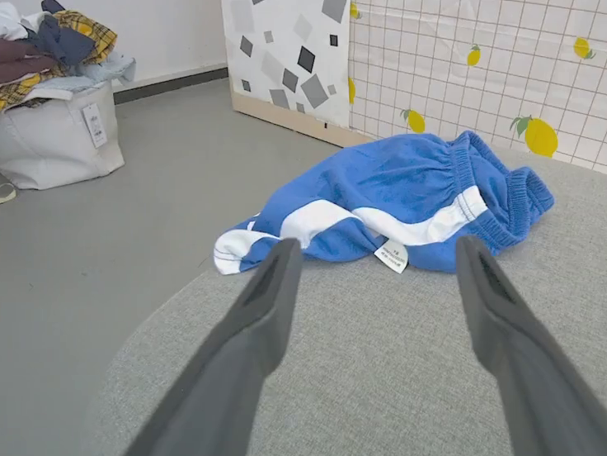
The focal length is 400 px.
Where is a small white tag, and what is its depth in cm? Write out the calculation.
Location: (90, 111)
Endpoints: (89, 105), (101, 146)
Apparent size = sqrt((101 - 89)**2 + (146 - 105)**2) = 43 px
Actual size ~ 10.5 cm
Distance from the camera = focal length * actual size / apparent size = 400 * 10.5 / 43 = 97.7 cm
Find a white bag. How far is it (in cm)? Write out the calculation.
Location: (35, 144)
Endpoints: (40, 106), (62, 184)
Apparent size = sqrt((62 - 40)**2 + (184 - 106)**2) = 81 px
Actual size ~ 21.3 cm
Distance from the camera = focal length * actual size / apparent size = 400 * 21.3 / 81 = 105.2 cm
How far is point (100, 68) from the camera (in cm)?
104.1
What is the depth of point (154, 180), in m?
1.132
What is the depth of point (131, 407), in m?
0.238
